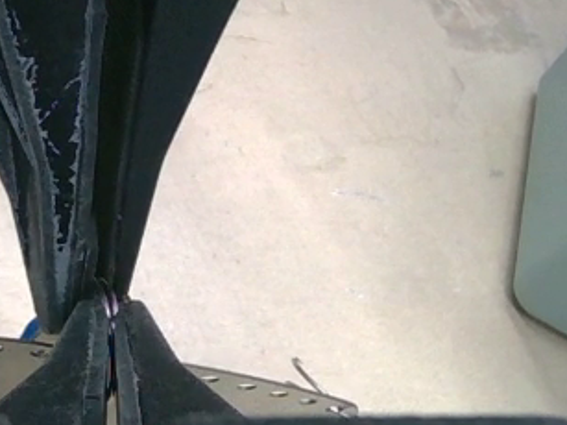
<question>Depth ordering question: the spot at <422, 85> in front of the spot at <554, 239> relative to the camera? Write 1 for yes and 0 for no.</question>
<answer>0</answer>
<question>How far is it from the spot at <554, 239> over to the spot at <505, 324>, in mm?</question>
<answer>51 millimeters.</answer>
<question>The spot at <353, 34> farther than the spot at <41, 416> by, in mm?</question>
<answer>418 millimeters.</answer>
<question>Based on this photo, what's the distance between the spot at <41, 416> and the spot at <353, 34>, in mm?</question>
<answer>444 millimeters.</answer>
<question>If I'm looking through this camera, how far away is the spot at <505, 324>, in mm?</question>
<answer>433 millimeters.</answer>
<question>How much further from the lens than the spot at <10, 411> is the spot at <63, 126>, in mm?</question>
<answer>34 millimeters.</answer>
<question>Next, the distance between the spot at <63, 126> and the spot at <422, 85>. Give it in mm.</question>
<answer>405 millimeters.</answer>
